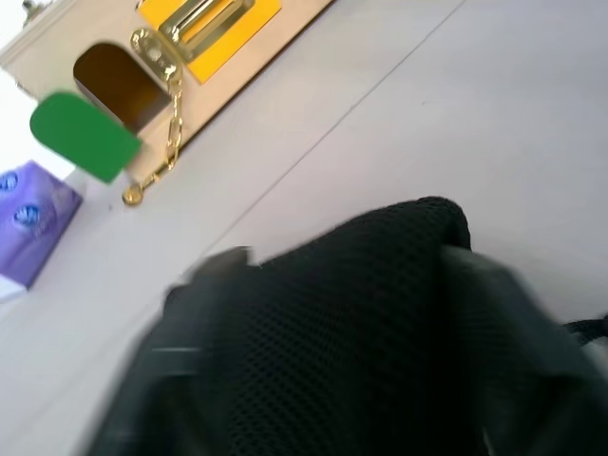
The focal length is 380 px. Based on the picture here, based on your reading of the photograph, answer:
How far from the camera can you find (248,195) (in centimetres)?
23.2

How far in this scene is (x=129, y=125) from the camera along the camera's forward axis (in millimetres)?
292

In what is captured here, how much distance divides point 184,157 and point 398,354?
28.8 cm

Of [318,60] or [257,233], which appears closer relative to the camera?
[257,233]

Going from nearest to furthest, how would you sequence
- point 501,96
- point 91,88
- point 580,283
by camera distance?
point 580,283, point 501,96, point 91,88

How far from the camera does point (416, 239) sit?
95 millimetres

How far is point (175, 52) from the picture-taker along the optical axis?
0.293 m

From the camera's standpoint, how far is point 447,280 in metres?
0.091

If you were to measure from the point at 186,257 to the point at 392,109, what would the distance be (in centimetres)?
14.7

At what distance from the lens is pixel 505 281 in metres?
0.075

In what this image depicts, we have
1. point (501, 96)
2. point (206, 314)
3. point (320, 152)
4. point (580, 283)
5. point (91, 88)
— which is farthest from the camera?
point (91, 88)

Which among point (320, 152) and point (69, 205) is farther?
point (69, 205)

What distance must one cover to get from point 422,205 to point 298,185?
0.106 metres

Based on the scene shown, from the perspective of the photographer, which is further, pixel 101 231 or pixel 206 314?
pixel 101 231

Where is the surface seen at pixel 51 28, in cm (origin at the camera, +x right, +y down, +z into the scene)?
(-16.9, -13.6, 24.9)

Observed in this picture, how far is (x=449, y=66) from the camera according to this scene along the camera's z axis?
200 millimetres

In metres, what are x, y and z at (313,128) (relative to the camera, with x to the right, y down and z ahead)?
(0.006, -0.064, 0.237)

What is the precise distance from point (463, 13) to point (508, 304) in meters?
0.221

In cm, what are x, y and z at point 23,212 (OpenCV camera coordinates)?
(-24.4, -1.5, 32.3)

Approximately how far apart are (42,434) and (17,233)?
19.2 cm

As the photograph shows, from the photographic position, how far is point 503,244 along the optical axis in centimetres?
12.3

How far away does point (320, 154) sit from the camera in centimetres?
21.7

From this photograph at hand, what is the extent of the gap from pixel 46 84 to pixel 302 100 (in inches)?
7.01
